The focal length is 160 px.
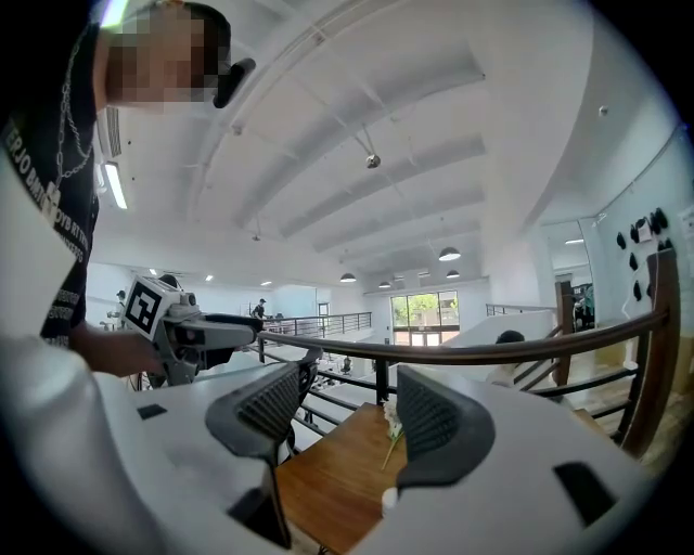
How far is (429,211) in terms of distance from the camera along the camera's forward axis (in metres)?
3.752

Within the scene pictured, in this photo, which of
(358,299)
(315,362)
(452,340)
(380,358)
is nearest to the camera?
(315,362)

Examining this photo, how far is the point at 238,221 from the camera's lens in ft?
12.465

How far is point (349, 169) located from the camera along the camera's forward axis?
271.2 centimetres

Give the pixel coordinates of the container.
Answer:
(389, 500)

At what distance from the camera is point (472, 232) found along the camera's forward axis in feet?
13.795

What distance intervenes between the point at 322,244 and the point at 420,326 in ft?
15.560

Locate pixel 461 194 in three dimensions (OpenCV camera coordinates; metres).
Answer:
(2.751, -2.121, 3.187)

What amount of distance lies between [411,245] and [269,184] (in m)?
4.377

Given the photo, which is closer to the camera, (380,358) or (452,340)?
(380,358)

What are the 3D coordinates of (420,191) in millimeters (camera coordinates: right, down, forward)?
(1658, -2070, 3245)

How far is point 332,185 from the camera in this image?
3.132 metres

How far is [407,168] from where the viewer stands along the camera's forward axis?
266.1 cm

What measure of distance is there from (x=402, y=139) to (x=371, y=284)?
4893 mm

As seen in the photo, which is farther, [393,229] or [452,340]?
[393,229]

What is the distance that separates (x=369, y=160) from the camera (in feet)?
5.376

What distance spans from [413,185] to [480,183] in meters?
1.626

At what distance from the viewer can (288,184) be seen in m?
2.699
